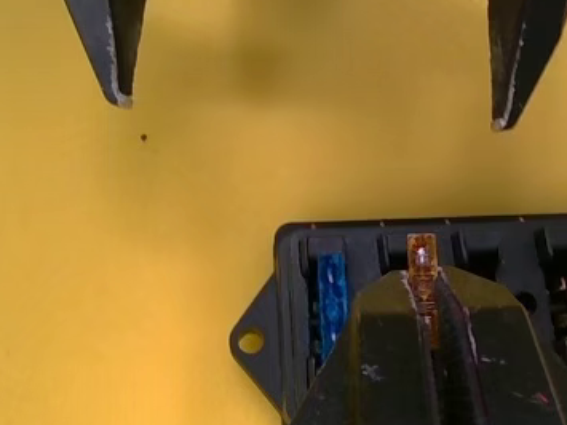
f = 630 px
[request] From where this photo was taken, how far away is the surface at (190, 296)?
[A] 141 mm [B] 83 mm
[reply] A
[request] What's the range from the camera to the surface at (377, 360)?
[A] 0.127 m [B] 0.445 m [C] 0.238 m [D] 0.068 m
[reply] D
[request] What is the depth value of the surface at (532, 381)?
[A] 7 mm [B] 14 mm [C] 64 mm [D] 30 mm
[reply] C
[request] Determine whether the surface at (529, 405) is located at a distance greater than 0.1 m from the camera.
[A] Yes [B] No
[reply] B
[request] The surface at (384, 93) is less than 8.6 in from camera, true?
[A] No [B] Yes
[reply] B
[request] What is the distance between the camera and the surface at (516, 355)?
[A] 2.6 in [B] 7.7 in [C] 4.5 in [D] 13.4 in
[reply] A
